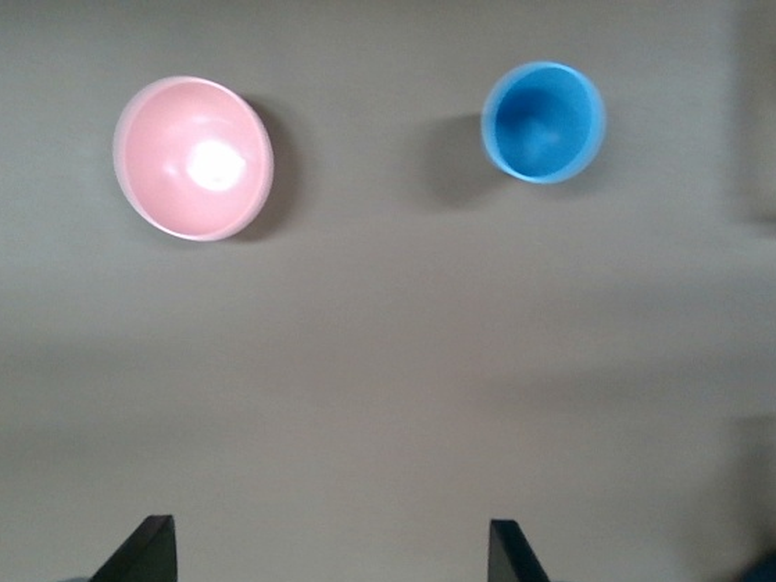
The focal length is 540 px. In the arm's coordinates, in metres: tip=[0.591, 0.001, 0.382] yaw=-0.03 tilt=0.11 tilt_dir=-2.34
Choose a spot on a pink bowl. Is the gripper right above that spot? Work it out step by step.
Pink bowl: at (192, 146)
Going straight down, the gripper lands at: (387, 319)
Gap right in the picture ≈ -0.183 m
Gap up in the picture ≈ 0.167 m
Picture right, in the arm's axes = (cos(yaw), sin(yaw)) = (cos(-0.03), sin(-0.03)) = (1.000, -0.030)
Picture up, in the arm's axes = (-sin(yaw), cos(yaw)) = (0.030, 1.000)
Move = gap right · picture right + gap up · picture up = -0.183 · (1.000, -0.030) + 0.167 · (0.030, 1.000) = (-0.178, 0.172) m
Goal = tip + move = (0.591, 0.001) + (-0.178, 0.172) = (0.413, 0.173) m
Distance to move = √((-0.178)² + 0.172²) = 0.248 m
Lined up (within 0.02 m)? 0.248 ≥ 0.02, so no
